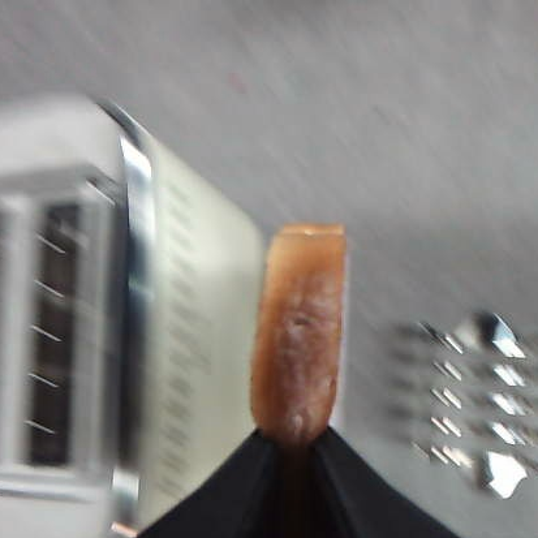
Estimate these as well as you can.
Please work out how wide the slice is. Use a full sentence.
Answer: The span of the slice from edge to edge is 1.7 centimeters.
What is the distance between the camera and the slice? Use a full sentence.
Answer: The camera sees the slice at a depth of 11.6 centimeters.
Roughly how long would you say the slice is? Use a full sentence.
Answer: Based on the photo, the length of the slice is estimated at 4.7 centimeters.
